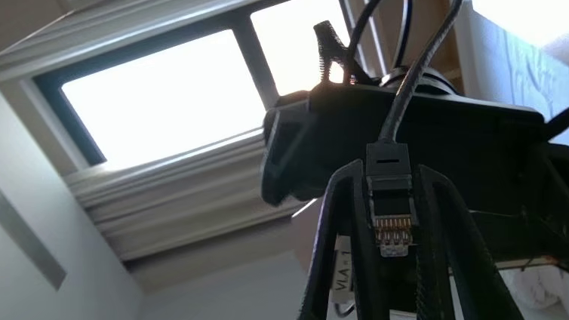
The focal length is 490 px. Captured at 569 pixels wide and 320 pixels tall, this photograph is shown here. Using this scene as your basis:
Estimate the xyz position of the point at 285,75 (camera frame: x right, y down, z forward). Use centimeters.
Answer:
(1.7, -51.3, 306.8)

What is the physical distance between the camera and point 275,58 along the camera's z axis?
3.036m

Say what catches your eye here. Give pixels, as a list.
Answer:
- connector [389, 213]

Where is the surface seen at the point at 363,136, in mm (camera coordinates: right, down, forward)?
(36, -11, 223)

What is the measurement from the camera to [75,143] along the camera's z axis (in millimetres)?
3293

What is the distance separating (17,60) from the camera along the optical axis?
9.713 ft

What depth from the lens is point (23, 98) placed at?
3.080m

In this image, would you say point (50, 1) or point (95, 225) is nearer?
point (50, 1)

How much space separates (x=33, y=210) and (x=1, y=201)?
0.221m

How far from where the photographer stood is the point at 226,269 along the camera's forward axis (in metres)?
3.555

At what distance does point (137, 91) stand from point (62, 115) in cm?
50.0

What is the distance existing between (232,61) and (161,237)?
128.9 cm

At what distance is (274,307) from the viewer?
9.918 feet

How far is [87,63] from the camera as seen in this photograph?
3.086 meters

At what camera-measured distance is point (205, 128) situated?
10.544 ft

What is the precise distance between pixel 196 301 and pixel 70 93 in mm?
1536

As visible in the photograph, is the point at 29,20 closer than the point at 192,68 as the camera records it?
Yes
